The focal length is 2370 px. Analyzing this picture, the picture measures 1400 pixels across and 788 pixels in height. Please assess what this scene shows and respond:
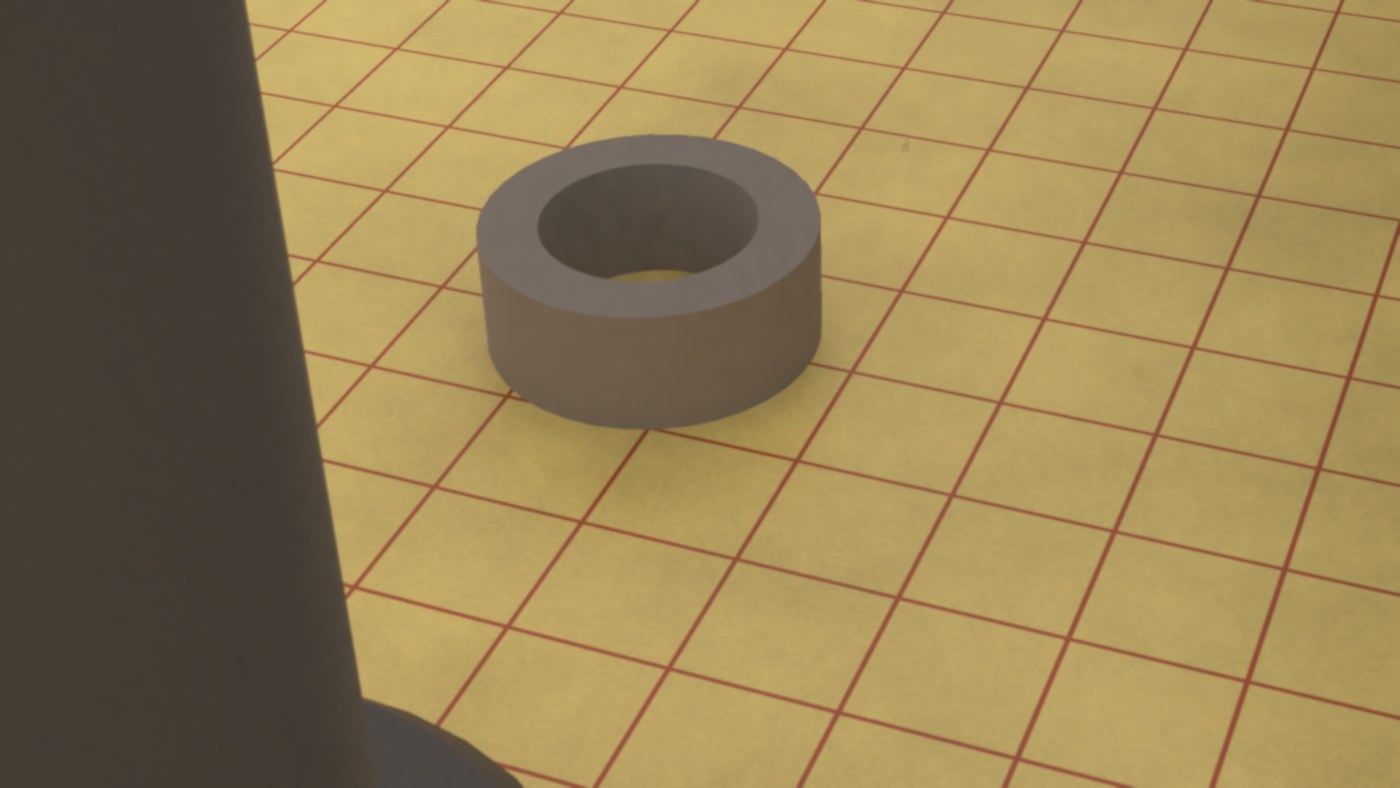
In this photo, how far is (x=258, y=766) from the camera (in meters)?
0.176

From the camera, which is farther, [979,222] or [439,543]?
[979,222]

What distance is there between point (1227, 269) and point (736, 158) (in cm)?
7.6

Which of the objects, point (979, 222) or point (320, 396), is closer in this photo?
point (320, 396)

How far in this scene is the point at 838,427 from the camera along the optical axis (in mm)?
330

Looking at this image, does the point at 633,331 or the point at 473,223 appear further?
the point at 473,223

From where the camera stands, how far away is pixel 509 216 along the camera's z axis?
343 millimetres

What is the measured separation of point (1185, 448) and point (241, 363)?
191 millimetres

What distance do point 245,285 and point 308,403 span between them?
0.057 feet

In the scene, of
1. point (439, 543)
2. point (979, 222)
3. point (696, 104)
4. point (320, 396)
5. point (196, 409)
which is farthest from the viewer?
point (696, 104)

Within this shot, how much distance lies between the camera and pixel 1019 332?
0.347m

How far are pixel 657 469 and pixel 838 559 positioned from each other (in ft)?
0.103

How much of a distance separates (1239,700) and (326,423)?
13.3 centimetres

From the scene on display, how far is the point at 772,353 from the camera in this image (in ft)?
1.090

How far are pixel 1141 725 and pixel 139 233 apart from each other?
0.547 feet

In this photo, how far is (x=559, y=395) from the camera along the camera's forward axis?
333 mm

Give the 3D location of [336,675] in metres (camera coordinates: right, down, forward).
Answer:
(-0.029, 0.022, 0.186)

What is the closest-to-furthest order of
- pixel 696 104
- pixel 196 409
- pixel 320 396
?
pixel 196 409 → pixel 320 396 → pixel 696 104

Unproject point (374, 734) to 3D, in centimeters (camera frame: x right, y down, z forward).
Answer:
(-3.2, 3.4, 23.4)

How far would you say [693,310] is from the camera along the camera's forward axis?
1.054 feet

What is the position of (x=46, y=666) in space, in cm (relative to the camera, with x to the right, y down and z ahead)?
(-4.4, 1.8, 15.8)

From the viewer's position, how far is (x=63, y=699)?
0.525 ft

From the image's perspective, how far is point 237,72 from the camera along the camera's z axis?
15.5 centimetres
